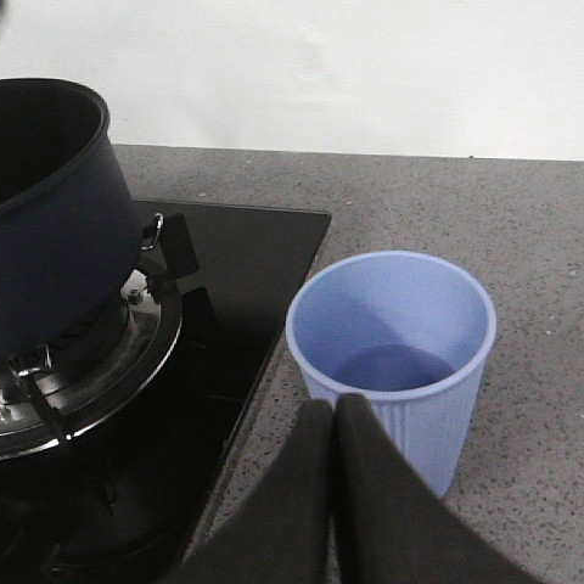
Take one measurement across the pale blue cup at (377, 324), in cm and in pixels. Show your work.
Actual size ≈ 8.4 cm
Edge pixels: (315, 276), (474, 400)
Size in the image = sqrt((474 - 315)^2 + (400 - 276)^2) = 202 px
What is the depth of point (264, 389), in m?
0.35
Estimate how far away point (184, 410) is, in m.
0.34
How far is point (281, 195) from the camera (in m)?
0.50
